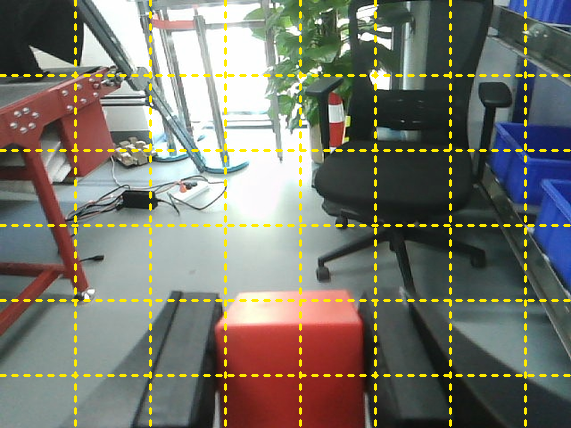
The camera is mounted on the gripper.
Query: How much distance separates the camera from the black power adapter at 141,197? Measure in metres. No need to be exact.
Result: 2.2
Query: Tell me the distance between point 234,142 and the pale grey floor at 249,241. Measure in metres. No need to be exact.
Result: 1.2
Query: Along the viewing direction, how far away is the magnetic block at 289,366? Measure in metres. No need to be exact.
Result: 0.1
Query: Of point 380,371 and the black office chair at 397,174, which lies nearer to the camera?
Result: point 380,371
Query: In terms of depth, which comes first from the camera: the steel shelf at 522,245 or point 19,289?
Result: steel shelf at 522,245
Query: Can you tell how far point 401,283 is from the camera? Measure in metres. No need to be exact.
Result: 1.6
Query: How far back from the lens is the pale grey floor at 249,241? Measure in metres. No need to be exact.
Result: 1.9
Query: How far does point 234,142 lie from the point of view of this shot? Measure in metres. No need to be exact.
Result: 2.9
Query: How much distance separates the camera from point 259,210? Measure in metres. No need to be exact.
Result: 2.1
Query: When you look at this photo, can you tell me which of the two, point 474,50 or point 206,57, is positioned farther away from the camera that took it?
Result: point 206,57
